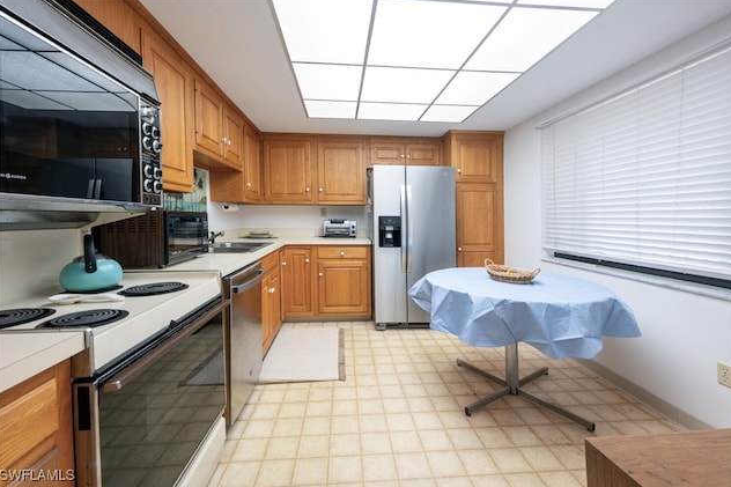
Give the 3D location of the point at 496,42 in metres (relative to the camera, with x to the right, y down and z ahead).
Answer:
(0.78, -1.19, 1.73)

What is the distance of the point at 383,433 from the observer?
1622 millimetres

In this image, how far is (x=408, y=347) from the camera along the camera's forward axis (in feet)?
9.05

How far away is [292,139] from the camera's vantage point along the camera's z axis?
11.5 feet

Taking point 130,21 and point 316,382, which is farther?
point 316,382

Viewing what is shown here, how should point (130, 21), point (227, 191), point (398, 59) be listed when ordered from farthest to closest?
point (227, 191)
point (398, 59)
point (130, 21)

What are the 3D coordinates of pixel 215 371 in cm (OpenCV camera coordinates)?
(-71, 61, 139)

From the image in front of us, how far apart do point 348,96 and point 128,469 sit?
2549 mm

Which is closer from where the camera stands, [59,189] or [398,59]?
[59,189]

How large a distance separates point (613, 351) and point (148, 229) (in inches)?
120

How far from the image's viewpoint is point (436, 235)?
10.7ft

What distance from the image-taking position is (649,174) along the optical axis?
6.14 feet

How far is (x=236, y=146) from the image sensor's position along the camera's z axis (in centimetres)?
276

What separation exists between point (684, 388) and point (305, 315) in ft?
9.83

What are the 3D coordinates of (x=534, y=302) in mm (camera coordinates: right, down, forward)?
(806, 280, 1398)

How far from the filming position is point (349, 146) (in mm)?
3591

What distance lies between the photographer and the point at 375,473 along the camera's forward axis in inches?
53.5

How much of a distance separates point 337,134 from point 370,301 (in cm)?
203

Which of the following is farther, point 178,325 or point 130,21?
point 130,21

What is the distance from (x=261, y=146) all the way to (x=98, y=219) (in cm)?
238

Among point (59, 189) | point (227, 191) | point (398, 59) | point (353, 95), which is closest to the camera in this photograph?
point (59, 189)

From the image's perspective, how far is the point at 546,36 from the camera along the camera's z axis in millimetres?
1675

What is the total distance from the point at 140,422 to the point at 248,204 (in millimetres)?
3175
